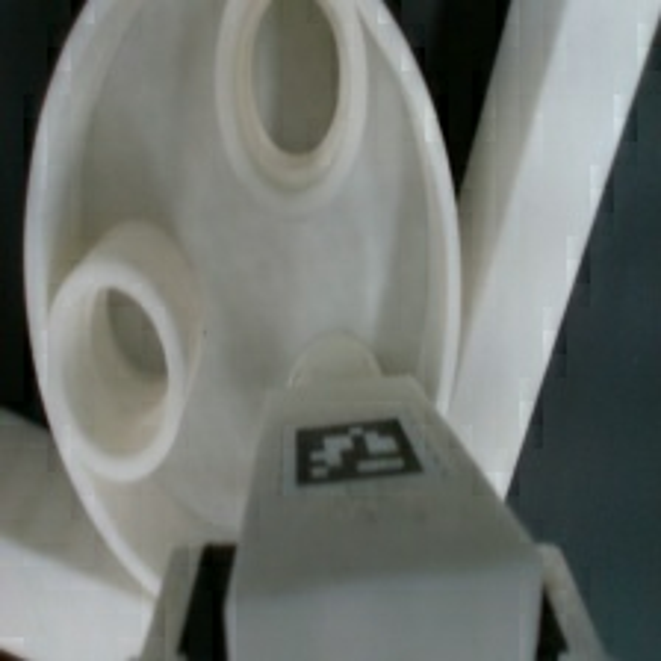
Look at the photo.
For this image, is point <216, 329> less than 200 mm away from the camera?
yes
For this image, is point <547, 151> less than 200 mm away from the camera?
yes
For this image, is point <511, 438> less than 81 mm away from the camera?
no
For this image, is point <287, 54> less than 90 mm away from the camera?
no
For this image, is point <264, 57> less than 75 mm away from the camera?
no
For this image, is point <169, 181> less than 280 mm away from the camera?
yes
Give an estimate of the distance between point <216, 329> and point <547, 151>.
about 88 mm
